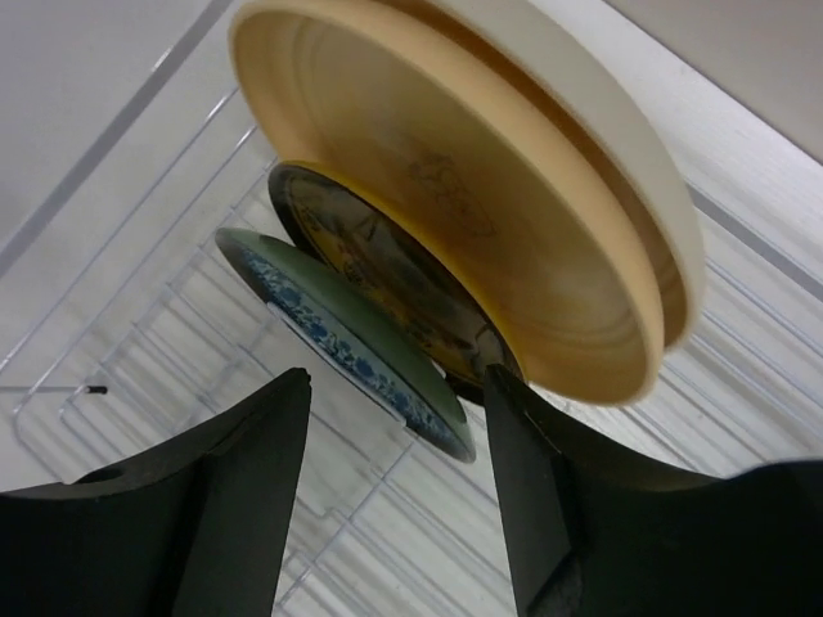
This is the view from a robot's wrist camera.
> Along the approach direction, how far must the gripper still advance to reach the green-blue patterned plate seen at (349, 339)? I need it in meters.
I'd say 0.020 m.
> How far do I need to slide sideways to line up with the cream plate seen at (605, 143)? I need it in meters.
Just about 0.049 m to the right.
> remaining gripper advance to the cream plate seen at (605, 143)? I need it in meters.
Approx. 0.023 m.
